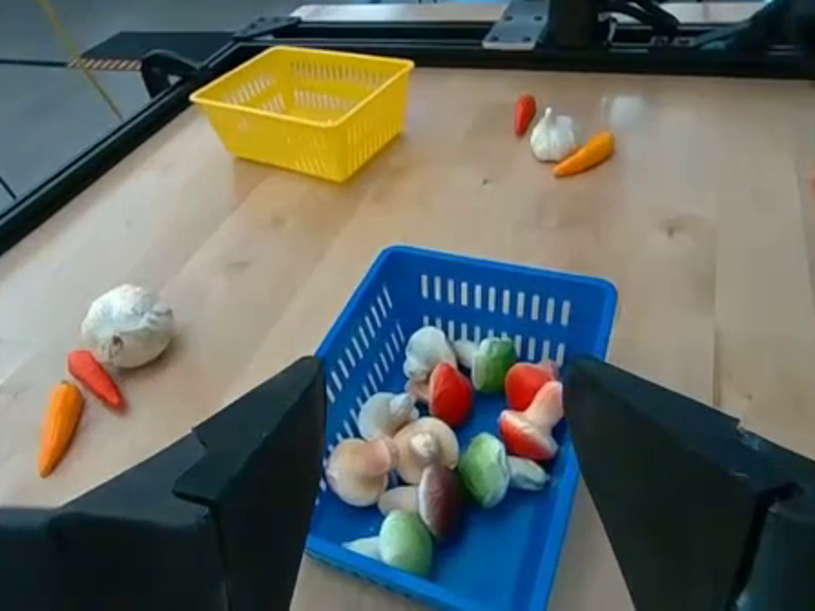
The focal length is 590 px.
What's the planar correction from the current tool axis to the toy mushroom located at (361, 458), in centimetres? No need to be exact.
Move the gripper 2 centimetres left and 10 centimetres down.
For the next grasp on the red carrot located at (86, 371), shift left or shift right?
Easy: left.
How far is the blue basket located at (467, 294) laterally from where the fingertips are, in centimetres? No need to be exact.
Best guess: 3 centimetres right.
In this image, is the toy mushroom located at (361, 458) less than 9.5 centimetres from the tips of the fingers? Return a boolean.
false
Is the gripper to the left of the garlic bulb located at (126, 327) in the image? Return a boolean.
false
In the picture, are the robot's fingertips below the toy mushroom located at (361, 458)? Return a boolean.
False.
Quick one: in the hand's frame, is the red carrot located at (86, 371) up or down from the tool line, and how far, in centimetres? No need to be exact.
In the end effector's frame, the vertical correction needed to align with the red carrot located at (86, 371) is 10 centimetres down.
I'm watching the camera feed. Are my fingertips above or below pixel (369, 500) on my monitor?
In the camera image, the fingertips are above pixel (369, 500).
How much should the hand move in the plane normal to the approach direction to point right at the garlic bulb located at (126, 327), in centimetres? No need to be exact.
The in-plane displacement from the gripper axis to the garlic bulb located at (126, 327) amounts to 15 centimetres left and 7 centimetres down.
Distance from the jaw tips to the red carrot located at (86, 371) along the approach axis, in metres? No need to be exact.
0.19 metres forward.
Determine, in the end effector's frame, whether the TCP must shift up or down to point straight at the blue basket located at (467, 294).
In gripper coordinates, pointing straight at the blue basket located at (467, 294) requires the gripper to move down.
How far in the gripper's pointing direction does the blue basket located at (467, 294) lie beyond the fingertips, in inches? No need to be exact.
About 7 inches.
